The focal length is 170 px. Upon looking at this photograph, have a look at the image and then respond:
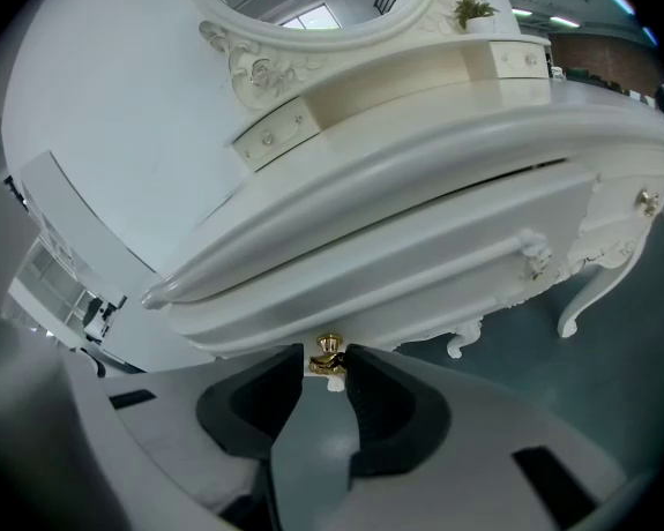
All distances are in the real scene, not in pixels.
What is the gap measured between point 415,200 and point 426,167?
0.02 metres

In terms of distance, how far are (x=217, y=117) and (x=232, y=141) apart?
0.679 ft

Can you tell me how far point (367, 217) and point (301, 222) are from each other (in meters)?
0.04

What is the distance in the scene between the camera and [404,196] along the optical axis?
81mm

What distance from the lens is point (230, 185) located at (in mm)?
486

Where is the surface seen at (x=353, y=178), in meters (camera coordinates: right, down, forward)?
(0.009, -0.036, 0.067)

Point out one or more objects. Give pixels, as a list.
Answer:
- small gold knob [328, 354]

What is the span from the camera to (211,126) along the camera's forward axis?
1.132ft

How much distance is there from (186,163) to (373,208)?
0.67 meters

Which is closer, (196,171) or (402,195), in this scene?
(402,195)

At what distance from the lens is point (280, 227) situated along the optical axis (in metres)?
0.09

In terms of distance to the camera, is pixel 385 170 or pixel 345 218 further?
pixel 345 218

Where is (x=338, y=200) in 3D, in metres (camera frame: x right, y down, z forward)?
(0.003, -0.028, 0.072)

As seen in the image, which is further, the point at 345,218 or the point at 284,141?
the point at 284,141

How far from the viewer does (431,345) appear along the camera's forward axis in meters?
0.57

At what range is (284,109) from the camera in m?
0.23

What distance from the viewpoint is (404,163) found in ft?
0.20

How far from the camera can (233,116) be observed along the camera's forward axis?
33.5 centimetres
